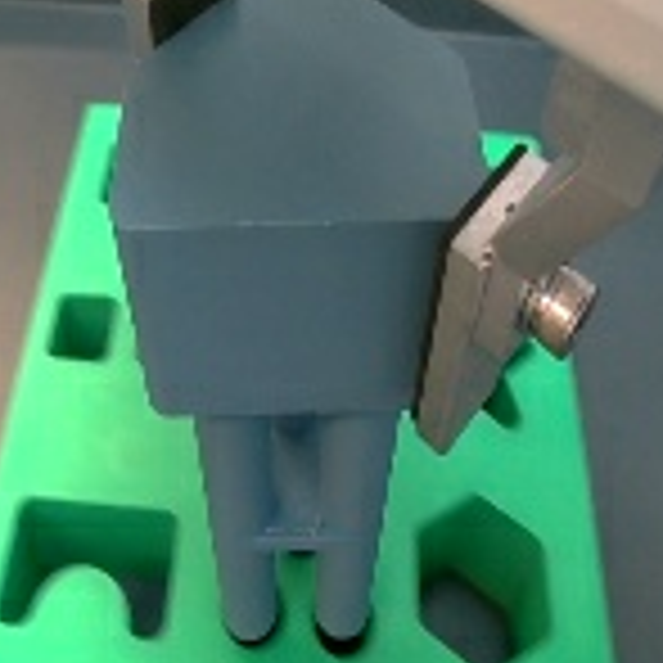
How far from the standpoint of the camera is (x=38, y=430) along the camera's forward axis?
267mm

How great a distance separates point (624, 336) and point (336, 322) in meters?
0.281

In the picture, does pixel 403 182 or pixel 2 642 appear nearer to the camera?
pixel 403 182

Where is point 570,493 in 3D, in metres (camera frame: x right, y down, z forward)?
(0.091, 0.047, 0.273)

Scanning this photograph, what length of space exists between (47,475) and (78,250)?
0.289ft

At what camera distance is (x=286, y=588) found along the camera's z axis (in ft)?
0.806

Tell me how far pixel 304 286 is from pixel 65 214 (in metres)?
0.223

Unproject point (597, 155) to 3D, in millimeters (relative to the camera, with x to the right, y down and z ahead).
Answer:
(36, -18, 102)

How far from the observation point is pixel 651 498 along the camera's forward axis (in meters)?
0.333

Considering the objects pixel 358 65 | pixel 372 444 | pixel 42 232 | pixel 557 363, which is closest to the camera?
pixel 358 65

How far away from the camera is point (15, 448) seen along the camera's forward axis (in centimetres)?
26.3

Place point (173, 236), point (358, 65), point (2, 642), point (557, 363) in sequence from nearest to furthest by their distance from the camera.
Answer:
1. point (173, 236)
2. point (358, 65)
3. point (2, 642)
4. point (557, 363)

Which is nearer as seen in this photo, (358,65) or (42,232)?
(358,65)

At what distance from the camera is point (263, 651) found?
233mm

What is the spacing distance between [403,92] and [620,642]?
0.755ft

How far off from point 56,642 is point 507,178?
18.9 centimetres

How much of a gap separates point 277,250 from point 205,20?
0.050 m

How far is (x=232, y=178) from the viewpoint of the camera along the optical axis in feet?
0.435

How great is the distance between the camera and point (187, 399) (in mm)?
154

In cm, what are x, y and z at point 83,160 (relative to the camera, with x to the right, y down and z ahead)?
(-12.1, -6.2, 34.0)

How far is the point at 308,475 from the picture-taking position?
207 millimetres

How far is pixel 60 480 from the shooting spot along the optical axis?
25.8cm

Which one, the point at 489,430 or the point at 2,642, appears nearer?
the point at 2,642
